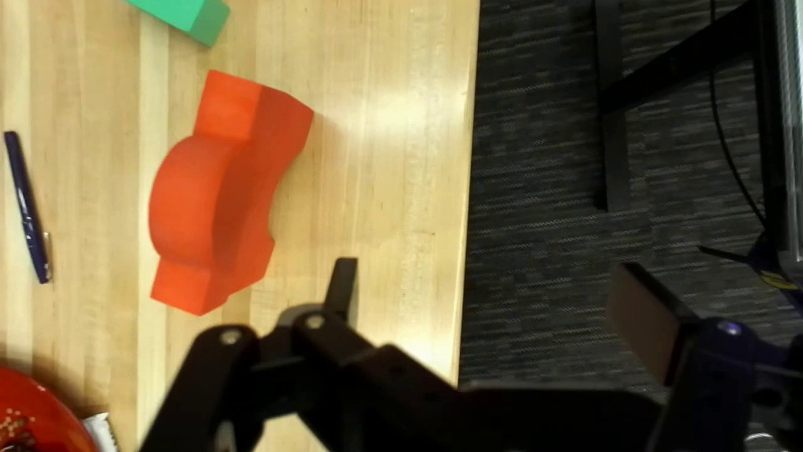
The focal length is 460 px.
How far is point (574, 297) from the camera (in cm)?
134.8
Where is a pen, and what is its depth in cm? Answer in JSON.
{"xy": [26, 208], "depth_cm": 40.8}
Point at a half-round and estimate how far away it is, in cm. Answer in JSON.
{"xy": [184, 197], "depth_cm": 27.8}
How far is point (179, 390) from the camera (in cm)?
8.9
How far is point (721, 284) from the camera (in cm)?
135.4
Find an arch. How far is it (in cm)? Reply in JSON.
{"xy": [229, 110], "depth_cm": 27.5}
